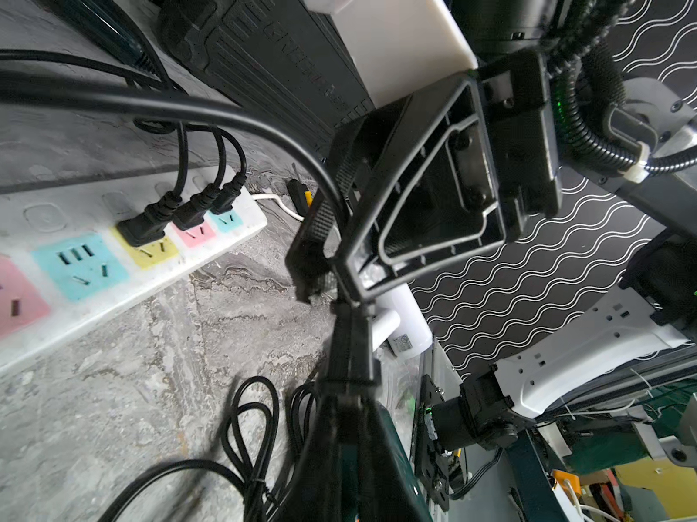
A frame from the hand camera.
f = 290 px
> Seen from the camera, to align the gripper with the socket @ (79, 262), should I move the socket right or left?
right
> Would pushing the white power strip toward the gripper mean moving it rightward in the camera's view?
yes
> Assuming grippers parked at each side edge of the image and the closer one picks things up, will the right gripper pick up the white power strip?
no
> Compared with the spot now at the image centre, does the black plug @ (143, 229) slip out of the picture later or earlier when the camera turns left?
later
